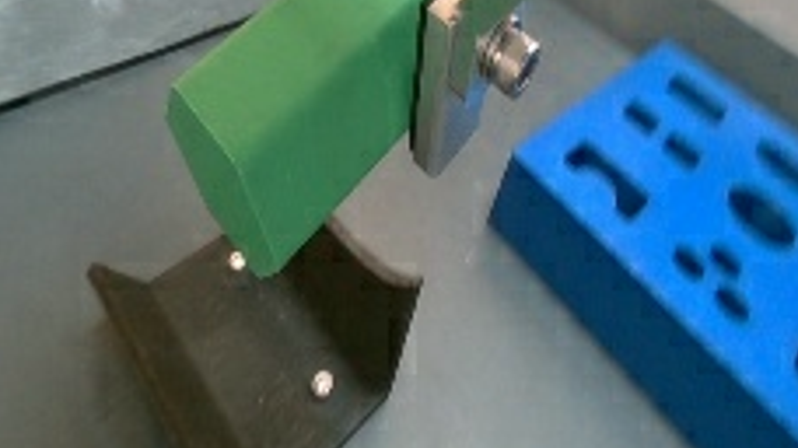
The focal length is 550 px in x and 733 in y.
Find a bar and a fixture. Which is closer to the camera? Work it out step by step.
Bar: at (306, 82), depth ≈ 12.1 cm
Fixture: at (246, 379), depth ≈ 27.8 cm
Depths: 12.1 < 27.8
Closer: bar
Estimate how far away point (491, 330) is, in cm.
33.1
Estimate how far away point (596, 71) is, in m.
0.53
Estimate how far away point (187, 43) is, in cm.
44.2
